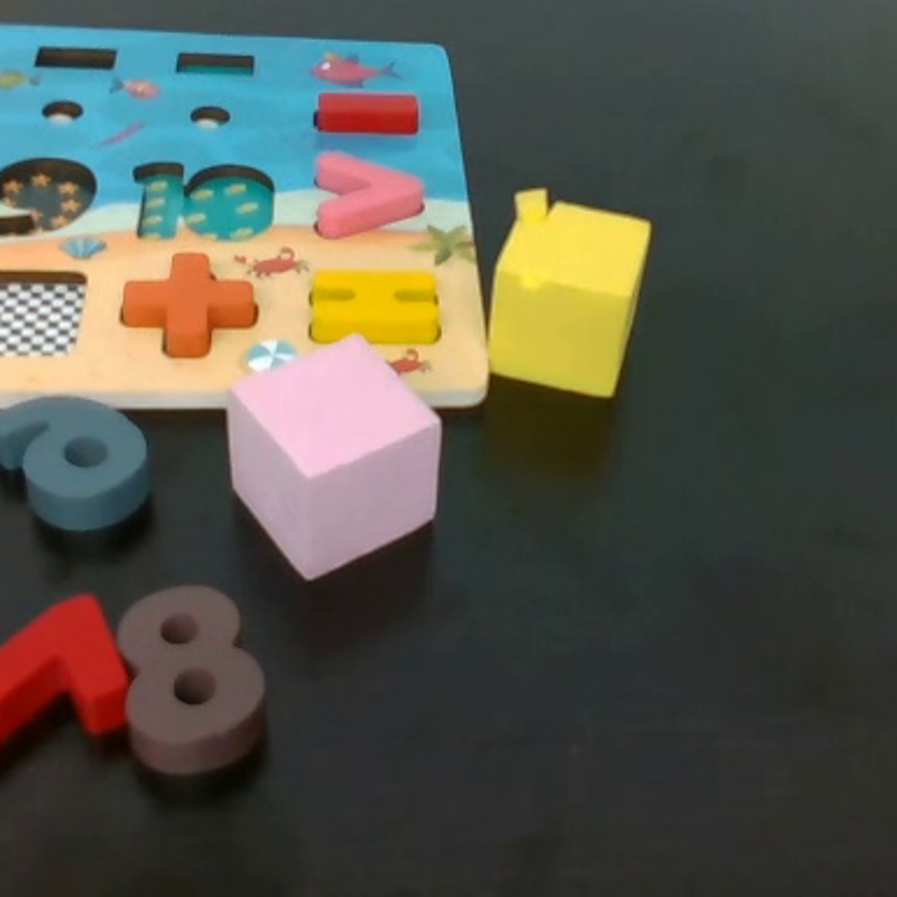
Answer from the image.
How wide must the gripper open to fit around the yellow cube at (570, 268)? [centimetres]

3.2 cm

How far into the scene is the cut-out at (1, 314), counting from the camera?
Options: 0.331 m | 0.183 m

0.331 m

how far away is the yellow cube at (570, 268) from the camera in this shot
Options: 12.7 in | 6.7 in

12.7 in

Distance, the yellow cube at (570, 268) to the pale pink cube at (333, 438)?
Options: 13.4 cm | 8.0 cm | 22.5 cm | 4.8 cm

8.0 cm

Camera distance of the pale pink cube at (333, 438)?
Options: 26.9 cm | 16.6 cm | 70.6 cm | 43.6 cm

26.9 cm

